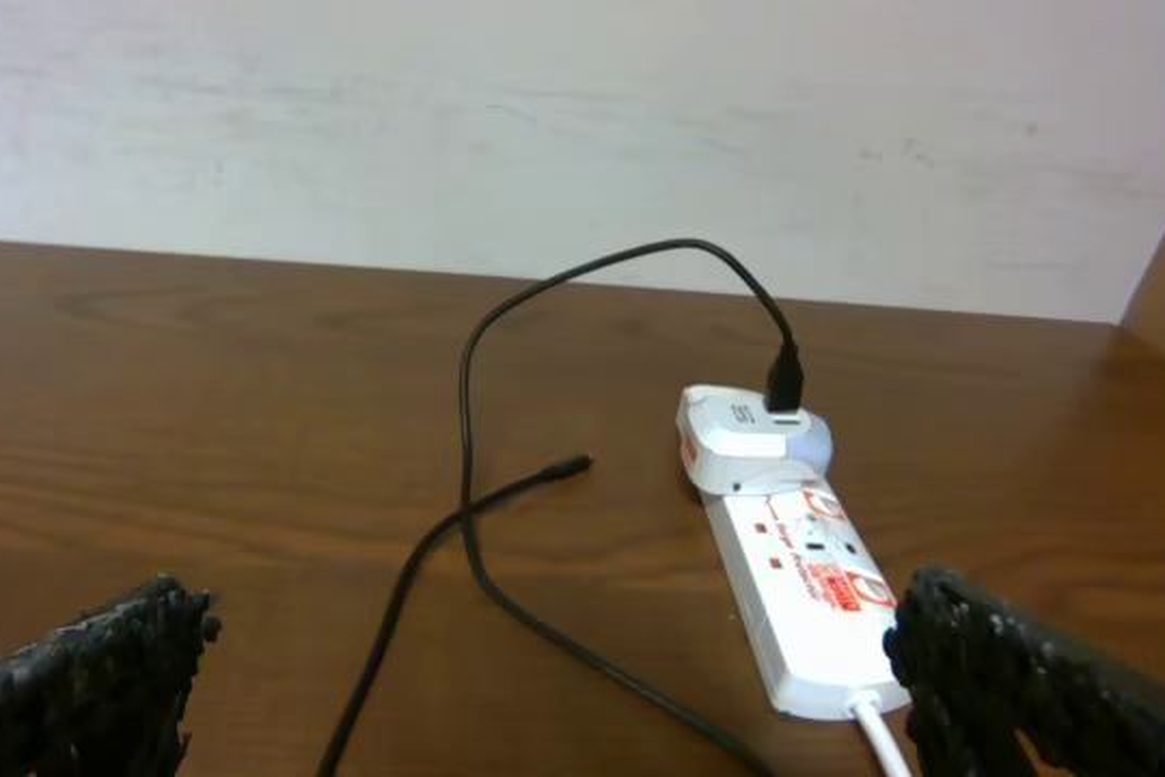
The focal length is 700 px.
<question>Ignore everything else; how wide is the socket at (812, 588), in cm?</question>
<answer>6.1 centimetres</answer>
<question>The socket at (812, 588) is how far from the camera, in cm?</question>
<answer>29.4 centimetres</answer>
